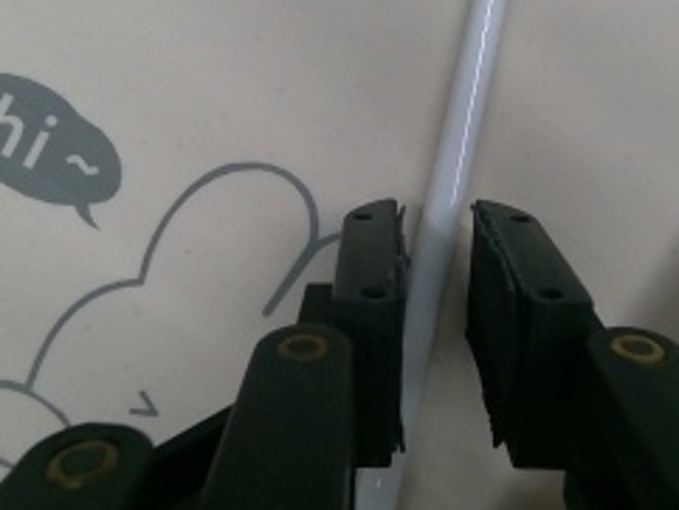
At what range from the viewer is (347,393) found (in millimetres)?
63

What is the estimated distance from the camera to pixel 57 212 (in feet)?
0.37

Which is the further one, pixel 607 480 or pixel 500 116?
pixel 500 116

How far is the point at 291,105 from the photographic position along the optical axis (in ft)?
0.36

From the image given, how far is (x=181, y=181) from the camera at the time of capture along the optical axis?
4.37 inches

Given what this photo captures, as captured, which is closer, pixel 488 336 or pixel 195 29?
pixel 488 336

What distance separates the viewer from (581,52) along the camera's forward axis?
0.358ft

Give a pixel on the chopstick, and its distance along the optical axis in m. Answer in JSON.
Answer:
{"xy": [463, 147], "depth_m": 0.109}

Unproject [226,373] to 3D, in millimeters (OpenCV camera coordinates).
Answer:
(-20, 21, 111)

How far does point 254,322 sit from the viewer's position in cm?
11.1

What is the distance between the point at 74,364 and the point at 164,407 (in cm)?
1.8

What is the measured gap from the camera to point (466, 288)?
99 millimetres

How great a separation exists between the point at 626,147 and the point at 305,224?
6.1 cm

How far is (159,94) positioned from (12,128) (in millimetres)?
27

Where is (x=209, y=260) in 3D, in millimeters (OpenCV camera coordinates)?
(-23, 1, 111)

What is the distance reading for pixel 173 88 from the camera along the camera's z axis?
0.11 m

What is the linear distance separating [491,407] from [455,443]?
2.9 centimetres

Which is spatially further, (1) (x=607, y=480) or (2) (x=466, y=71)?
(2) (x=466, y=71)
